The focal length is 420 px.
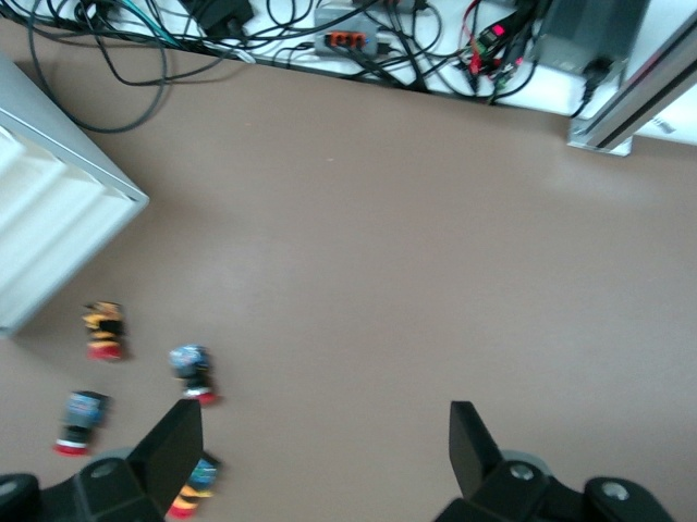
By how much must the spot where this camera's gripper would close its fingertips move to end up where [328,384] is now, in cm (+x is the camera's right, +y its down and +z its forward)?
(-2.1, 9.5, 39.5)

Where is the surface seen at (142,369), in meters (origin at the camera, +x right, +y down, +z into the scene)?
(-0.290, 0.143, 0.581)

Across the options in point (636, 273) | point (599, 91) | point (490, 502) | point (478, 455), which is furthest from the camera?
point (599, 91)

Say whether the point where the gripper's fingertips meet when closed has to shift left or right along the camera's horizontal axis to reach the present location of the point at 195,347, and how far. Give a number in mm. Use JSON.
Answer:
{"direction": "left", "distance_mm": 198}

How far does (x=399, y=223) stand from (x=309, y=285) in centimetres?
15.1

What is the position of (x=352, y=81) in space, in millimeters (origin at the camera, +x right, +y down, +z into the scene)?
(1, -277, 630)

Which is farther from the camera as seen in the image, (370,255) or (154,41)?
(154,41)

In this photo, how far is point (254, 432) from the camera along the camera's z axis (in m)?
0.555

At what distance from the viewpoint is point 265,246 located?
0.597 m

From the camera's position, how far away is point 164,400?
0.571m

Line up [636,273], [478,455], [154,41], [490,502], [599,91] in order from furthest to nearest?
[154,41] > [599,91] > [636,273] > [478,455] > [490,502]

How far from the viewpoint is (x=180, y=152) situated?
631mm

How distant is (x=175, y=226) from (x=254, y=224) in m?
0.117

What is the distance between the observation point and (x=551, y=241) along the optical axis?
0.568 m

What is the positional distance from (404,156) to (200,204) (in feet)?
0.996

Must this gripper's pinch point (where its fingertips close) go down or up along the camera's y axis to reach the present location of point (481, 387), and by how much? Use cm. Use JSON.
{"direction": "down", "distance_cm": 9.6}

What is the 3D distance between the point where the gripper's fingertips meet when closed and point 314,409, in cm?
41.2

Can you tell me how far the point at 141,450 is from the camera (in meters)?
0.116

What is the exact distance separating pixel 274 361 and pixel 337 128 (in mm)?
344

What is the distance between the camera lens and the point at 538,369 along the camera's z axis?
21.37 inches

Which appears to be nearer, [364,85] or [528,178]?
[528,178]

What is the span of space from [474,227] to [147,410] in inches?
20.12

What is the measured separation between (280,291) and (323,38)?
377mm

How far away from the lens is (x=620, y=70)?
0.574 meters

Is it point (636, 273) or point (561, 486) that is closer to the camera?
point (561, 486)

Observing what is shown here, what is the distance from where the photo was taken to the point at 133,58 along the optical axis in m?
0.665

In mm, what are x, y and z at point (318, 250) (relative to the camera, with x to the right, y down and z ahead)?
(-46, -21, 590)
